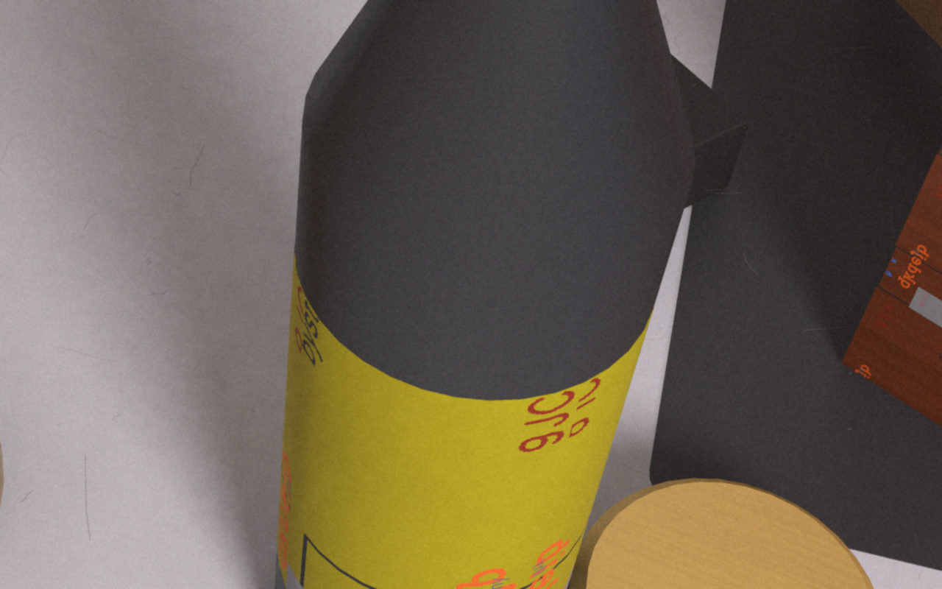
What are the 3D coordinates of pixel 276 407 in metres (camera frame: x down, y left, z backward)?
(0.034, 0.059, -0.498)

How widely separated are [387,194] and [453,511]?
8.5cm

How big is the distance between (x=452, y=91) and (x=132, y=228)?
0.923 feet

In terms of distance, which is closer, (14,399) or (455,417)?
(455,417)

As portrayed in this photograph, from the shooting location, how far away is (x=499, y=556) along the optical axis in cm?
36.4

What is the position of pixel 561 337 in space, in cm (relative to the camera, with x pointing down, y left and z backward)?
(0.8, -1.7, -30.8)

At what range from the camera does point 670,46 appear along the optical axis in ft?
2.082

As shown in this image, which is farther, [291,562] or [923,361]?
[923,361]

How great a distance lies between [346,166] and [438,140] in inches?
0.84

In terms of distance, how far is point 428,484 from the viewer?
34.0 centimetres

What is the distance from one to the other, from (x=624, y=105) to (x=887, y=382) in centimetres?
27.1

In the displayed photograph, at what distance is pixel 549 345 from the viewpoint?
0.309m

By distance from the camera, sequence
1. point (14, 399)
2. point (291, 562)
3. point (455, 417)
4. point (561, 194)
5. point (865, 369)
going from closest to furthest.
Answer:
point (561, 194) < point (455, 417) < point (291, 562) < point (14, 399) < point (865, 369)

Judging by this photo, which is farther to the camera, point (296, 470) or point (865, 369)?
point (865, 369)

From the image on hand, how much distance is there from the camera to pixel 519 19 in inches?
10.71

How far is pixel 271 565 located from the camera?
0.462m

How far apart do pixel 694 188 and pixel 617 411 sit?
8.99 inches

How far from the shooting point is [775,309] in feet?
1.802

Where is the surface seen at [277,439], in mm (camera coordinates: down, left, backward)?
(43, 57, -490)

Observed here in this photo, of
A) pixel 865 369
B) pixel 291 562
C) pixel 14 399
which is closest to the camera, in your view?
pixel 291 562

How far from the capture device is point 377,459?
13.39 inches

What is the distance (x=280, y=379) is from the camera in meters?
0.505

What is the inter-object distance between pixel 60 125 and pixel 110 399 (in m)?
0.121
